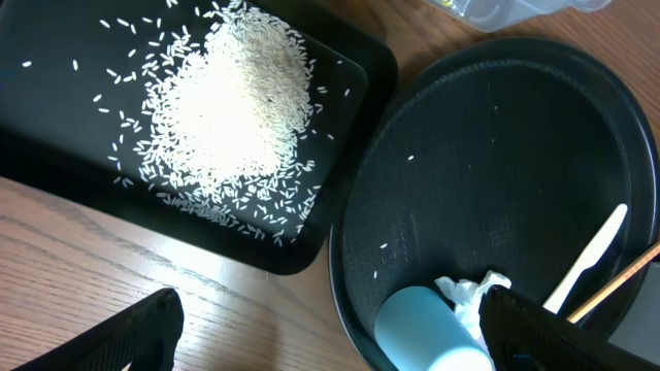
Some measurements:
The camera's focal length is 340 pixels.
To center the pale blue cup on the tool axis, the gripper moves 6.8 cm right and 13.5 cm down.
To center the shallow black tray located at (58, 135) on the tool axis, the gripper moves 19.4 cm left and 0.1 cm up.
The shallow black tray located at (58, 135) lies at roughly 23.5 cm from the camera.
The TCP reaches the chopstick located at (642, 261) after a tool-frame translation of 33.4 cm right, 15.7 cm down and 21.5 cm forward.
